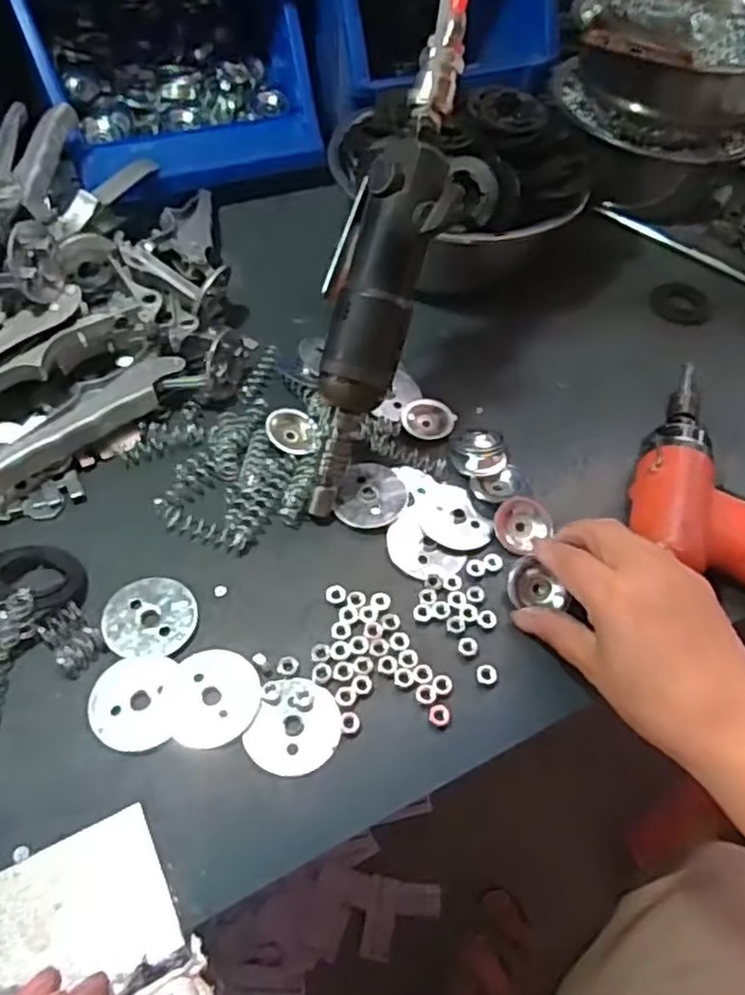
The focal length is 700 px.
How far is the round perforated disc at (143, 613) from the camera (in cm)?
36.1
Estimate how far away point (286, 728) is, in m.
0.334
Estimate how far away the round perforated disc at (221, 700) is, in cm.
34.1
